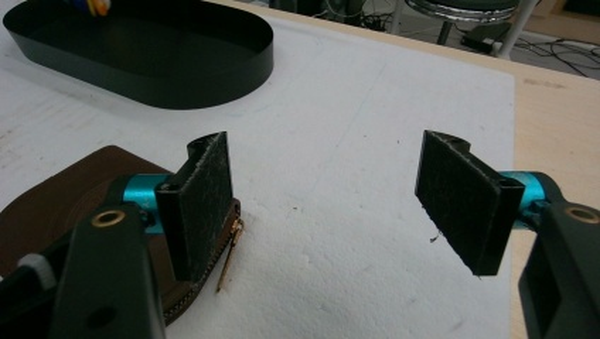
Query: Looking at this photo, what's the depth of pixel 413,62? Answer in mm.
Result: 329 millimetres
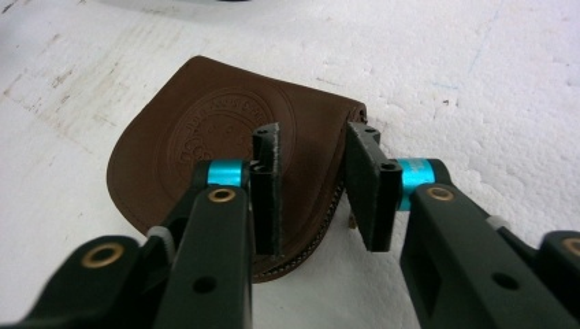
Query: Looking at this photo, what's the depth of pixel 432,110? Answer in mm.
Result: 125 millimetres
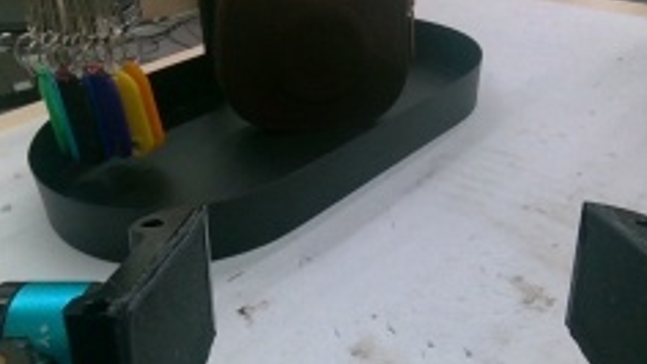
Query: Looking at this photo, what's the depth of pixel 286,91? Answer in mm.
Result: 342 millimetres
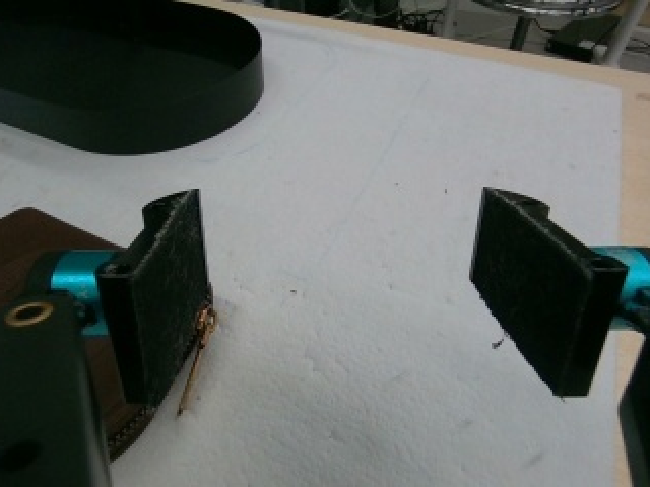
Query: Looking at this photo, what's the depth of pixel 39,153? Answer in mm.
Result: 255 millimetres
